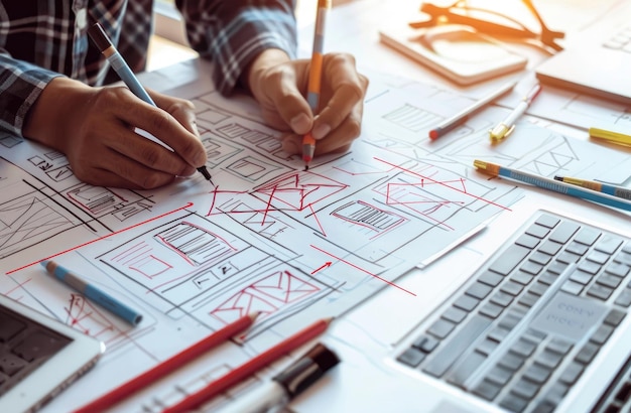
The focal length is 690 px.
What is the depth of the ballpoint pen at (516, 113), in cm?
88.5
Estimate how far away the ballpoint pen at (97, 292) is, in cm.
56.4
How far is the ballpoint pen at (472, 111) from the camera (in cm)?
89.8
